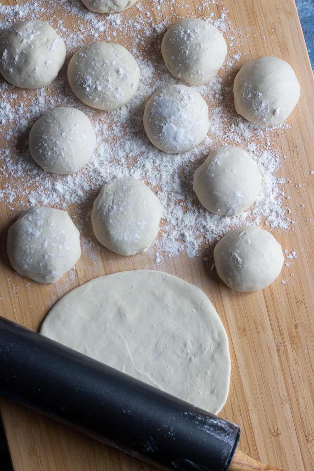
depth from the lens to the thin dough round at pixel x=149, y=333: 21 in
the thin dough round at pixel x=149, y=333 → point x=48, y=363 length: 4 in
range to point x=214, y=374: 21 in
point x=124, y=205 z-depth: 21 in
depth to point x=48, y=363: 19 in
